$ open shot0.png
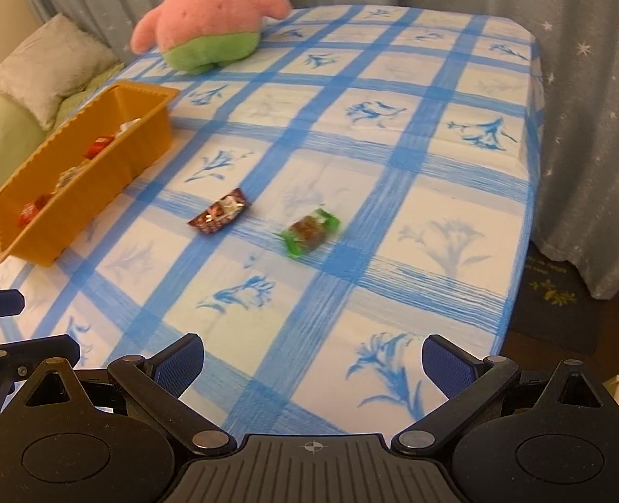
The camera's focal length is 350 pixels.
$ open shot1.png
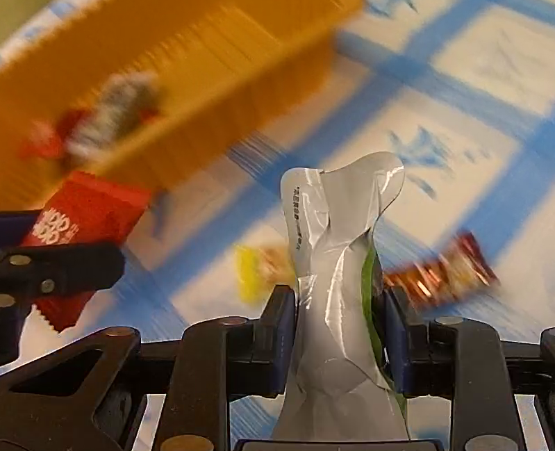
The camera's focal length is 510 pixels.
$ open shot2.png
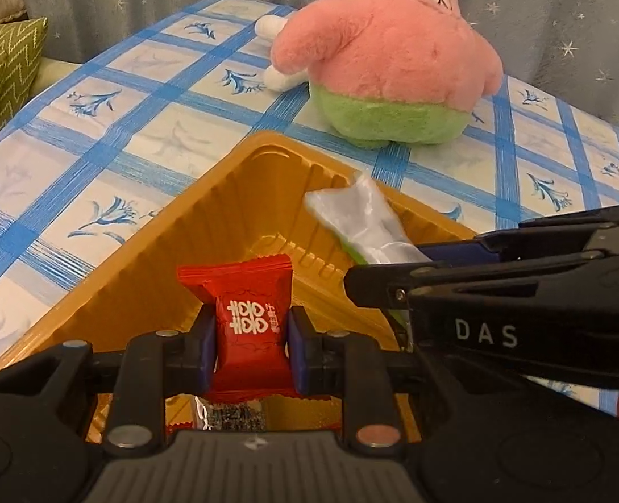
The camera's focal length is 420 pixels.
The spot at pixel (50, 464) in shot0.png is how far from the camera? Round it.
4 centimeters, roughly.
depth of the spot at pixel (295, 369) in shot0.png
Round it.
The depth is 20 centimeters.
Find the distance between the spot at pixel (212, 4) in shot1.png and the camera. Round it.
Maybe 43 centimeters.
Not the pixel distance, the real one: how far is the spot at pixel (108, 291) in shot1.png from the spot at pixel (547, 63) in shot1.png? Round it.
They're about 31 centimeters apart.
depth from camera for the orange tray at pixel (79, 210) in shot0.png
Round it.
Maybe 32 centimeters.
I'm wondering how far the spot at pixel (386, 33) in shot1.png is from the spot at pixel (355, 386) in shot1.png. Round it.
Straight line: 30 centimeters.
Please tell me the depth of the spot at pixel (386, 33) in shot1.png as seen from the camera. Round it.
It's 35 centimeters away.
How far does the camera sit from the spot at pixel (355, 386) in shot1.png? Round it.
The depth is 12 centimeters.
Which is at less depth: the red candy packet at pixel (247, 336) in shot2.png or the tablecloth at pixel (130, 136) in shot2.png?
The red candy packet is closer to the camera.
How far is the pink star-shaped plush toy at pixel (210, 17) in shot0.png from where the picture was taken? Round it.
40 centimeters, roughly.
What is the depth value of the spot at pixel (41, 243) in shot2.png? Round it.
It's about 26 centimeters away.
